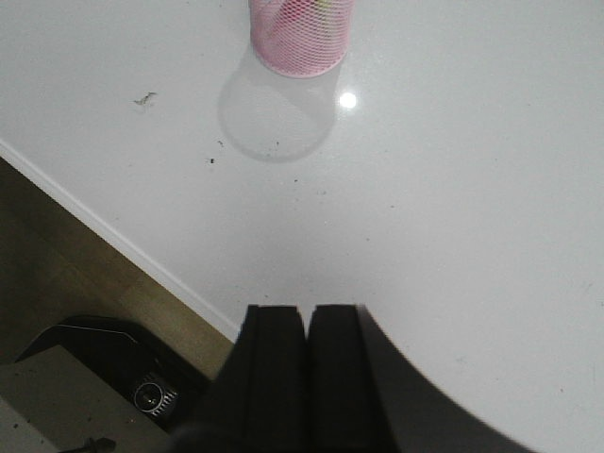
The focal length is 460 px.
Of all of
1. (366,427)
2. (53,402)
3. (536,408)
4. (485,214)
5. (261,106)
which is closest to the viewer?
(366,427)

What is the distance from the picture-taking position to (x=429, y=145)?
357 mm

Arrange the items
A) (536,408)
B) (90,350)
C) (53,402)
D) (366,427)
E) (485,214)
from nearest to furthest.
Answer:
(366,427)
(536,408)
(485,214)
(53,402)
(90,350)

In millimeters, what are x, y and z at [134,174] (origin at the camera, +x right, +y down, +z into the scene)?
(-127, -32, 345)

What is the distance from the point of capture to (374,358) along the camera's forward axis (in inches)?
3.59

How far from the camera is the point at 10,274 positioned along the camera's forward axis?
109.0 cm

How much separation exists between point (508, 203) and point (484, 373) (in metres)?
0.12

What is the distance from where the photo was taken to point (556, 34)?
1.285ft

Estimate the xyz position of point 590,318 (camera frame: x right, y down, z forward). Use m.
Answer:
(0.194, 0.069, 0.317)

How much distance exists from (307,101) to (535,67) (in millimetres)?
190

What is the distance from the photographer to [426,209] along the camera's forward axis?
0.34 meters

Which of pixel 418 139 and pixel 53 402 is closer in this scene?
pixel 418 139

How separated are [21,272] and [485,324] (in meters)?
1.11

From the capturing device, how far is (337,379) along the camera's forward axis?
0.09 m

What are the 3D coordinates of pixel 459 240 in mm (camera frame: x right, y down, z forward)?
(110, 17, 333)

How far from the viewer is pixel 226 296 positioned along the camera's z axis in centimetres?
31.7

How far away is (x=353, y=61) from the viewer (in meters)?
0.38

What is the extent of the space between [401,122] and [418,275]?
12.2 centimetres

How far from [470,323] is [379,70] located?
20.8 centimetres

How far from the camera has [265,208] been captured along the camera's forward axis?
33.8cm

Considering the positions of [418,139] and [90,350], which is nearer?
[418,139]

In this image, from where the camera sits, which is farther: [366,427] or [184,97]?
[184,97]

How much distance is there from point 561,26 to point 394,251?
0.815 feet
